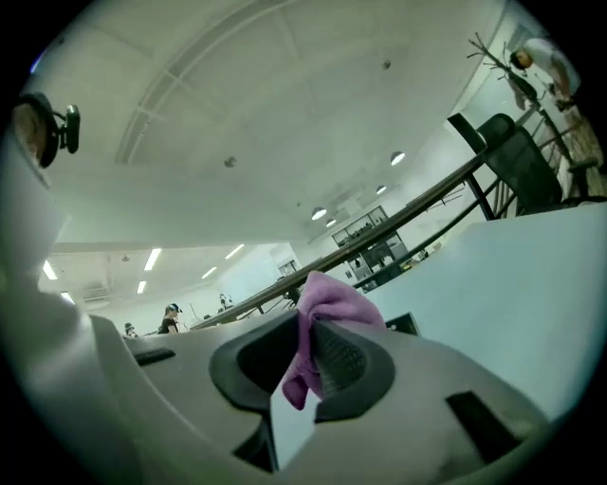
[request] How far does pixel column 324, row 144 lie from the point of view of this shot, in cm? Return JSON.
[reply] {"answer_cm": 327.9}
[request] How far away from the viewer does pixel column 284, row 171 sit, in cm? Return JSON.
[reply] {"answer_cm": 345.9}
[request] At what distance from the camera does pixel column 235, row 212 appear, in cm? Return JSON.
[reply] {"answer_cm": 329.8}
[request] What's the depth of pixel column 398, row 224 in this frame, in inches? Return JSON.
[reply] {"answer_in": 28.2}
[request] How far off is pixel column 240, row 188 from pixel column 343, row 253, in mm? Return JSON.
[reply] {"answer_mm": 3207}
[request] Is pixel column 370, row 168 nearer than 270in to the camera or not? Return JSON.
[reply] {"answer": true}
